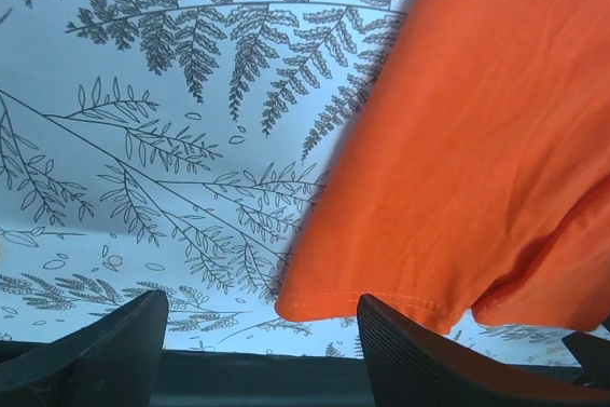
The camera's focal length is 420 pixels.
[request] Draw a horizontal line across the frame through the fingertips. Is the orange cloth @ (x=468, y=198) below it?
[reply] nope
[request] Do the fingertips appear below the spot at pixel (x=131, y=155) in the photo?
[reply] yep
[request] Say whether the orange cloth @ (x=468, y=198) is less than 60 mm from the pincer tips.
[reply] nope
